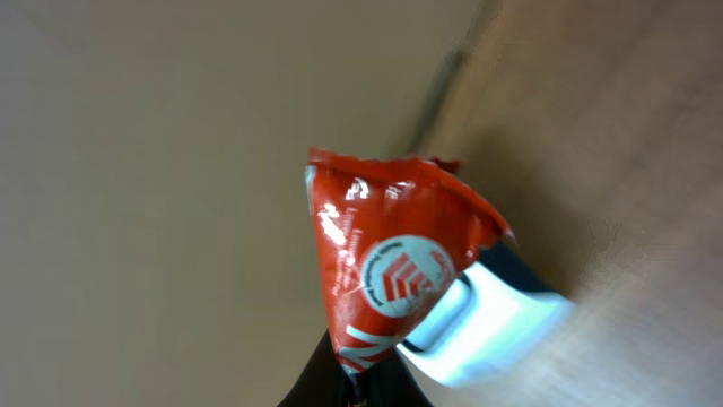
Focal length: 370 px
Which is more close to camera, point (x=691, y=31) or point (x=594, y=88)?
Point (x=691, y=31) is the nearer one.
What's the as-the-crow-flies distance from point (x=537, y=138) to point (x=564, y=147)?
About 1.9 cm apart.
What's the 3D distance point (x=691, y=31) to point (x=590, y=187)?
approx 8.8 cm
Point (x=174, y=136) and point (x=564, y=147): how much farther off is the second one?
Point (x=564, y=147) is farther by 3.2 cm.
